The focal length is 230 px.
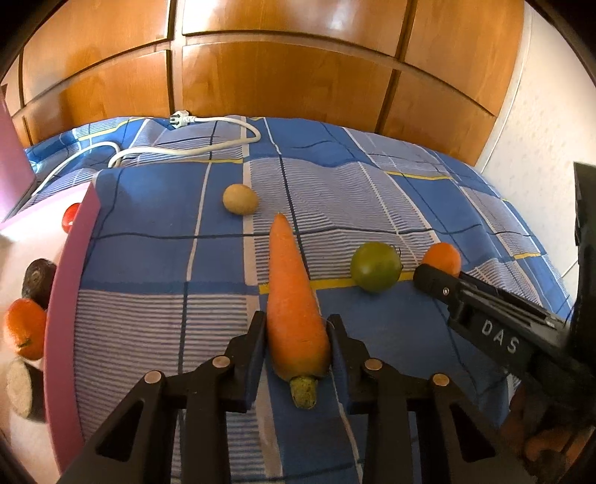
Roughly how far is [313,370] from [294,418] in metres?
0.028

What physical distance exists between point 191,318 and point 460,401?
13.1 cm

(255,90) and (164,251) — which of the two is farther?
(255,90)

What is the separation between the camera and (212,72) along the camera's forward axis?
0.824 feet

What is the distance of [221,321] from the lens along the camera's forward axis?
11.8cm

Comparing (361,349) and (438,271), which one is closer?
(361,349)

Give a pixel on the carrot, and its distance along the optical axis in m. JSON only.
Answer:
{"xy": [292, 298], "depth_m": 0.112}

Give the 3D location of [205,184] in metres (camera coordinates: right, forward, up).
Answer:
(-0.082, 0.189, 0.068)

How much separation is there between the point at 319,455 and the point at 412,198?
0.253m

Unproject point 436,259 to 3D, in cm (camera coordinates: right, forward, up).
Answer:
(10.2, 14.5, 0.0)

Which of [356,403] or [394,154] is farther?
[394,154]

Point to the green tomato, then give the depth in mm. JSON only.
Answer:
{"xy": [376, 266], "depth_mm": 129}

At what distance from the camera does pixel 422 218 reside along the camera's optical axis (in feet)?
0.684

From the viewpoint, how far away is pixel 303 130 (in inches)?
11.61

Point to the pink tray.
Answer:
(63, 298)

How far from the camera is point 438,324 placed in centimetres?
13.3

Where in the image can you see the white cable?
(209,145)

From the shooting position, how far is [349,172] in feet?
0.765

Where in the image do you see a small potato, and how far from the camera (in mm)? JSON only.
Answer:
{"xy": [240, 198], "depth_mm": 166}

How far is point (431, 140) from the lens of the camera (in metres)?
0.410

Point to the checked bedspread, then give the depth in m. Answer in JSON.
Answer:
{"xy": [148, 260], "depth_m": 0.134}

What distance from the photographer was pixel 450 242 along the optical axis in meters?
0.195

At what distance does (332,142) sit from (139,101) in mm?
329
